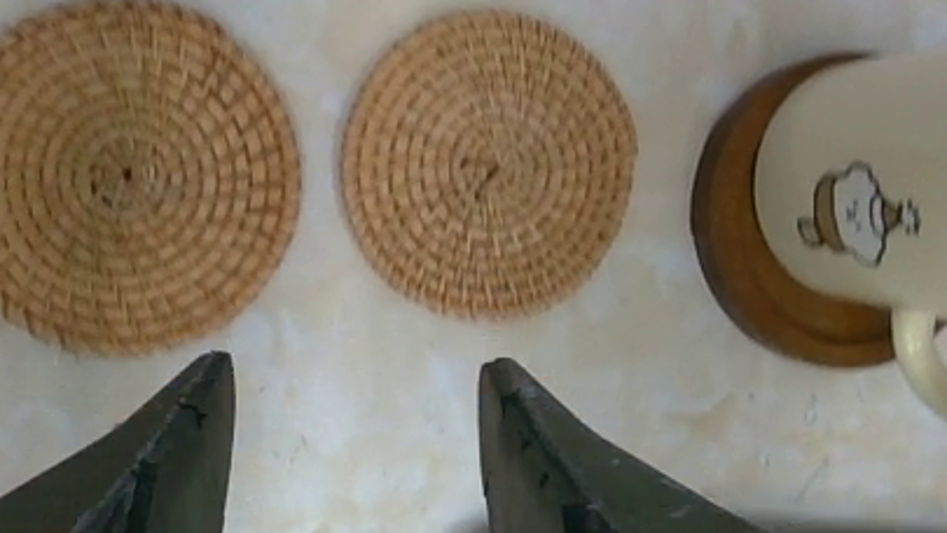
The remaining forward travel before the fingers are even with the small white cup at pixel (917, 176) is 8.8 centimetres.
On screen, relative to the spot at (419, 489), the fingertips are higher.
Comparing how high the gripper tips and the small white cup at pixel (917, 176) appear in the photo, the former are lower.
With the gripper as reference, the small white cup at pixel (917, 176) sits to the right.
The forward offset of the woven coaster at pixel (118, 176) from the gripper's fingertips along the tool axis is 11.6 centimetres.
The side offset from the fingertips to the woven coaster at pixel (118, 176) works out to 7.2 centimetres to the left.
